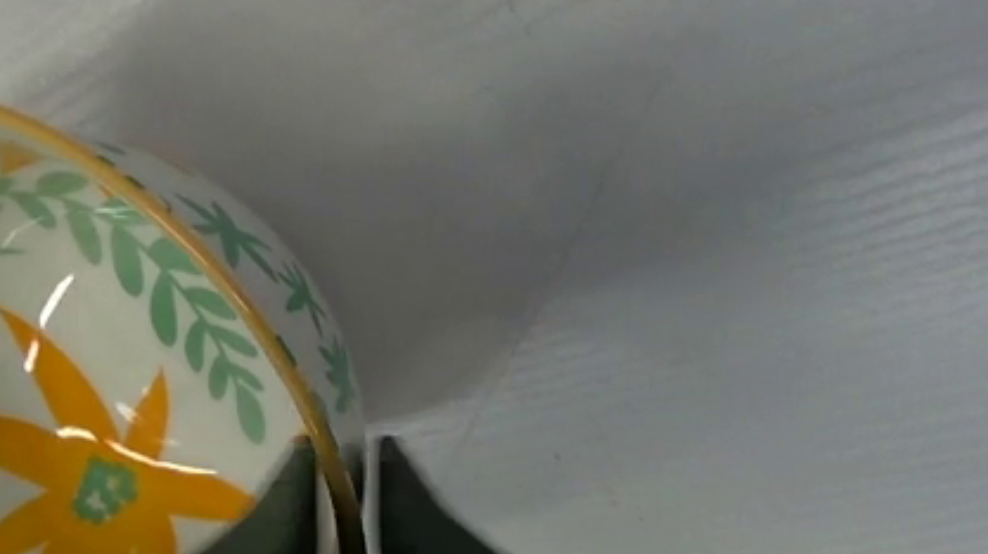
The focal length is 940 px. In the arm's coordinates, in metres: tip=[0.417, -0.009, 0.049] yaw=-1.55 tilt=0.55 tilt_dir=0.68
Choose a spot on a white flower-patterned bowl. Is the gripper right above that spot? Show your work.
White flower-patterned bowl: at (34, 382)
Where the gripper would land: (414, 347)
Gap right in the image ≈ -0.072 m
Gap up in the image ≈ -0.010 m
Image right, in the arm's axes = (cos(yaw), sin(yaw)) = (cos(-1.55), sin(-1.55)) = (0.021, -1.000)
Image up, in the arm's axes = (-sin(yaw), cos(yaw)) = (1.000, 0.021)
Move = gap right * image right + gap up * image up = -0.072 * (0.021, -1.000) + (-0.010) * (1.000, 0.021) = (-0.012, 0.072) m
New position = tip + move = (0.417, -0.009) + (-0.012, 0.072) = (0.405, 0.063) m
Distance to move = sqrt((-0.012)^2 + 0.072^2) = 0.073 m
Lined up (within 0.02 m)? 0.073 >= 0.02, so no
